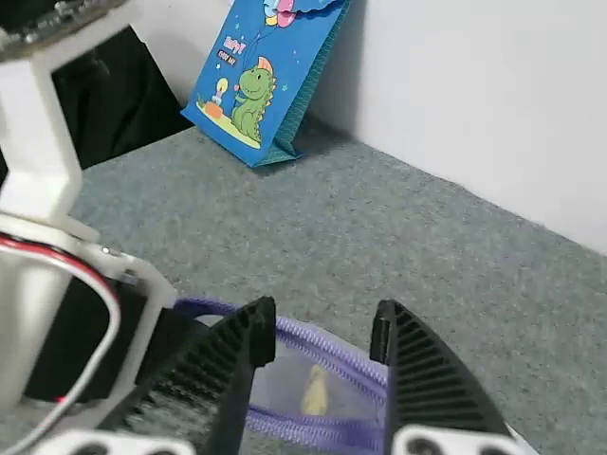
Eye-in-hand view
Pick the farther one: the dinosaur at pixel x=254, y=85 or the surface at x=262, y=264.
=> dinosaur at pixel x=254, y=85
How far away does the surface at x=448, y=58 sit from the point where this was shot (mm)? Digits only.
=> 468
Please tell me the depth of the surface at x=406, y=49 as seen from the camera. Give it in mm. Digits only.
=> 502
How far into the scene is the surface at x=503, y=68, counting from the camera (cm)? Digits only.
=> 43.0
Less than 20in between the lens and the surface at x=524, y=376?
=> yes
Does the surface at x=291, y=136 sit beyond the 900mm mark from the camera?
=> no
